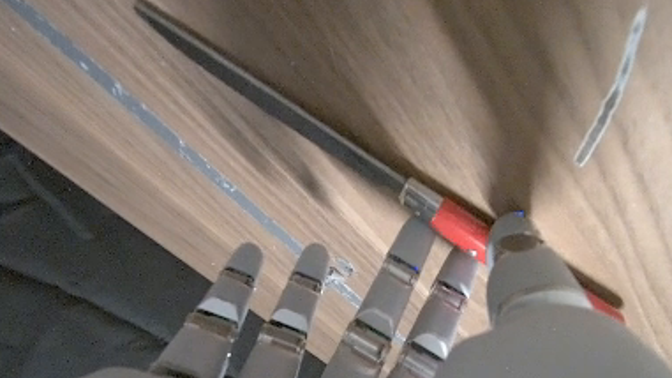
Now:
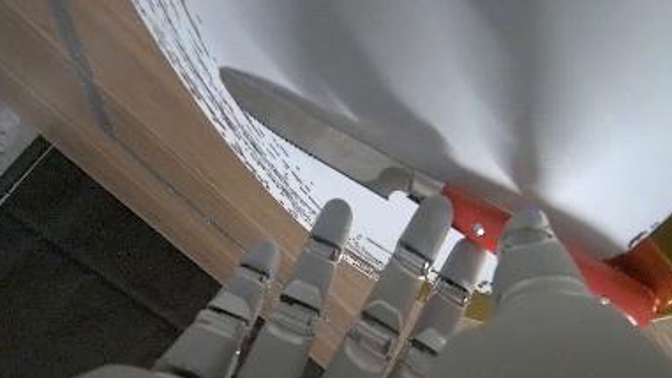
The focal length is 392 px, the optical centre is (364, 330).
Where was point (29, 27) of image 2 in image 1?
out of view
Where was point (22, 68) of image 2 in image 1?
out of view
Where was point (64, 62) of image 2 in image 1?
out of view
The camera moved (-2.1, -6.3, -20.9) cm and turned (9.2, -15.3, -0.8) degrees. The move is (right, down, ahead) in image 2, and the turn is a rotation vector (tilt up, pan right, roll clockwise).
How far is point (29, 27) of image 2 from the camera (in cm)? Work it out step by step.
Match in image 1: out of view, so can't triangulate
Estimated depth ~ 29.1 cm
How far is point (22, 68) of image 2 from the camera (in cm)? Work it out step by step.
Match in image 1: out of view, so can't triangulate
Estimated depth ~ 37.1 cm
